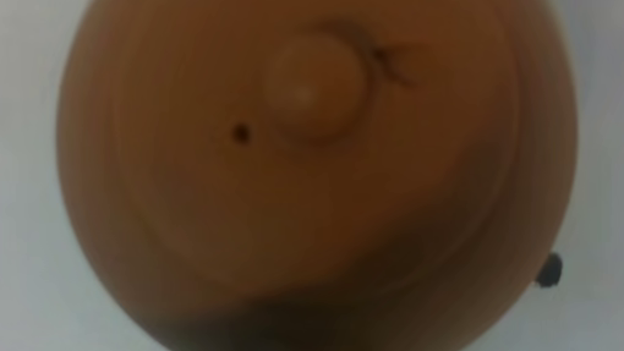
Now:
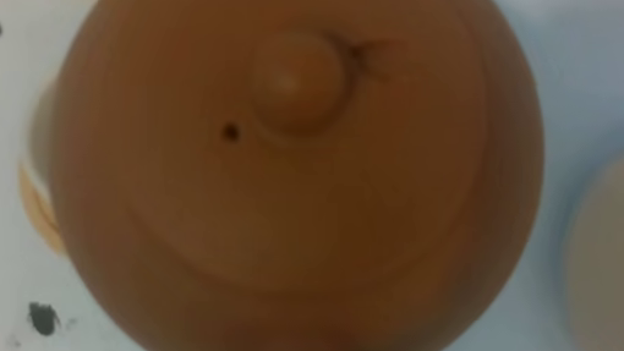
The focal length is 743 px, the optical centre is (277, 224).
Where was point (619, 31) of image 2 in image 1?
out of view
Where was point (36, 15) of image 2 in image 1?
out of view
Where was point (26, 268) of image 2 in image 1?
out of view
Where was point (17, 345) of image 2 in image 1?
out of view
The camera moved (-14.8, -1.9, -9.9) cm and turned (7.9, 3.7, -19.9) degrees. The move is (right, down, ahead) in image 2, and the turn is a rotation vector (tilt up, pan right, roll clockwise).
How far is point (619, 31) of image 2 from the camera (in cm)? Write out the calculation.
In image 1: out of view, so can't triangulate
Depth by eye: about 27.7 cm
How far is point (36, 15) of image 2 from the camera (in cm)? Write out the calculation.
In image 1: out of view, so can't triangulate
Depth by eye: about 27.2 cm
